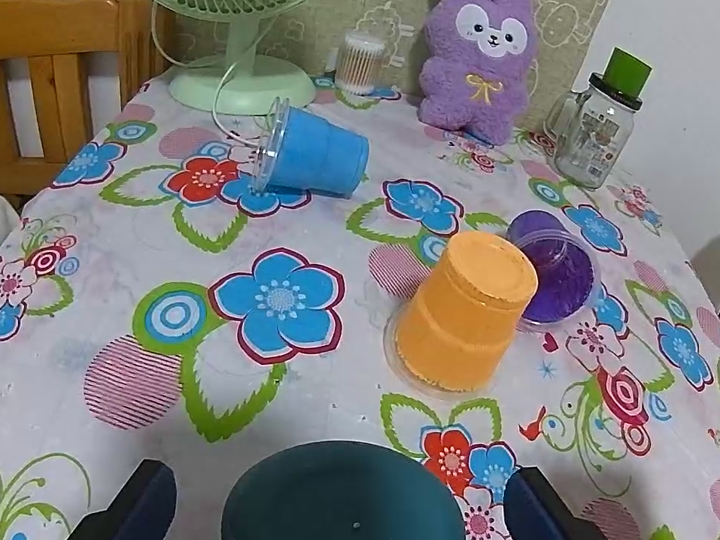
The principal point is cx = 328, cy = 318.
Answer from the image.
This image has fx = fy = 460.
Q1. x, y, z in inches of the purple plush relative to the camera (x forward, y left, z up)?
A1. [17.1, -6.7, 14.2]

